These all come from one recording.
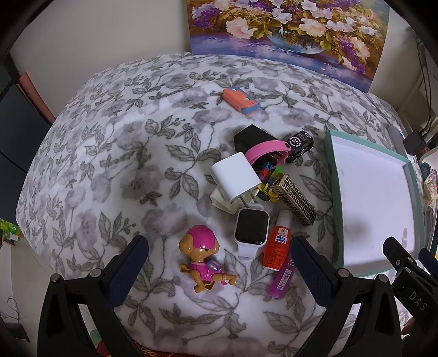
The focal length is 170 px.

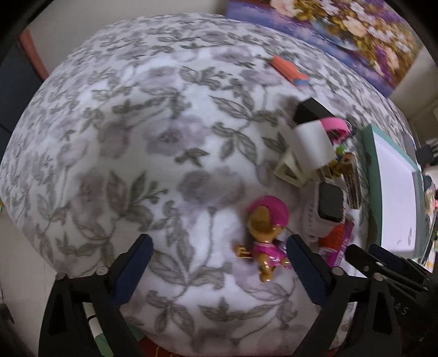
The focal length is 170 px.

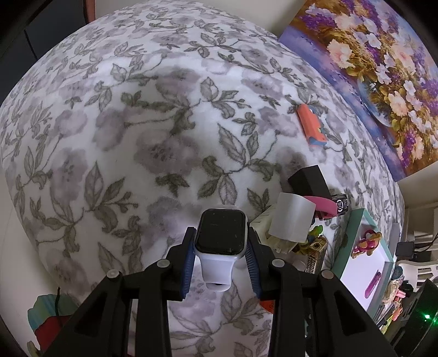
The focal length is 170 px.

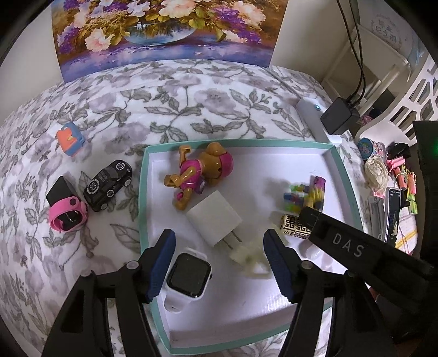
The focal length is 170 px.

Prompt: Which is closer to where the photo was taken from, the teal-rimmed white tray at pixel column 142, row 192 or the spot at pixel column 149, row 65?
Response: the teal-rimmed white tray at pixel column 142, row 192

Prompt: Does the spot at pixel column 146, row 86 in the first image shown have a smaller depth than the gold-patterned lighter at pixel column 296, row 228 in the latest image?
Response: no

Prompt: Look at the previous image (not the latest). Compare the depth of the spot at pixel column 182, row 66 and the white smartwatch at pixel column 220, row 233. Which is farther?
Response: the spot at pixel column 182, row 66

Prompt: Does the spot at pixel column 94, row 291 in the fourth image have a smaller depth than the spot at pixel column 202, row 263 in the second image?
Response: yes

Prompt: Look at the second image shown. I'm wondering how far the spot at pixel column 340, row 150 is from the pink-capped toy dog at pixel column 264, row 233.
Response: 0.137 m

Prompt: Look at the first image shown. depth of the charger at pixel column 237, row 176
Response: 0.176 m

